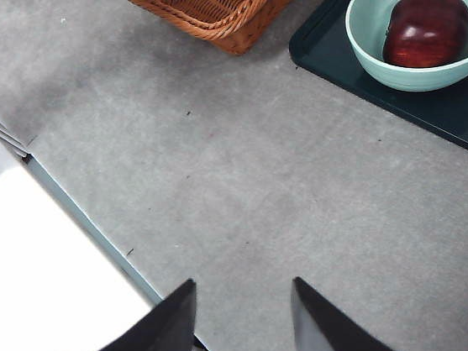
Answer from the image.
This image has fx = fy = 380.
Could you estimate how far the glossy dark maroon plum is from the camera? roughly 293 mm
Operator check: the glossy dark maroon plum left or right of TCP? right
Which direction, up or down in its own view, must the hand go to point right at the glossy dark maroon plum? up
